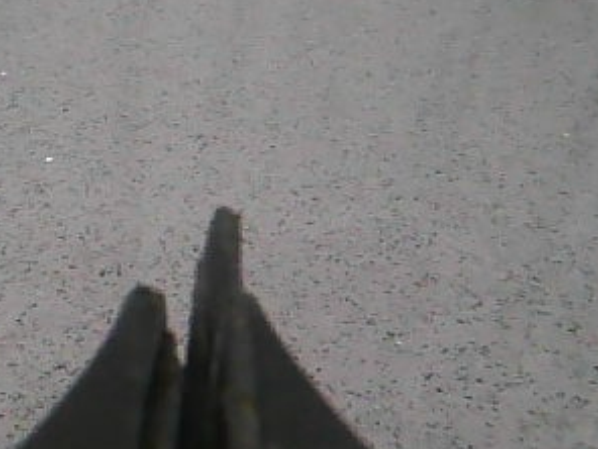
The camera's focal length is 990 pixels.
Question: Range to the spot at (283, 122)?
Answer: 55.6 cm

Question: What depth does the camera see the spot at (112, 427) at?
Answer: 8.7 cm

Question: I'd like the distance from the camera to the spot at (196, 146).
Answer: 52.4 cm

Question: What distance is there between the spot at (156, 120) and the spot at (196, 146)?
Answer: 3.7 cm

Question: i need the depth for the spot at (156, 120)
Answer: 54.5 cm

Question: Can you estimate how far the spot at (192, 152) is from the spot at (283, 122)?
Answer: 6.3 cm

Question: Report the point-to-point distance between the spot at (542, 344) and the spot at (102, 409).
Answer: 34.5 cm

Question: Relative to the camera, is the spot at (542, 344) farther off than the spot at (102, 409)?
Answer: yes

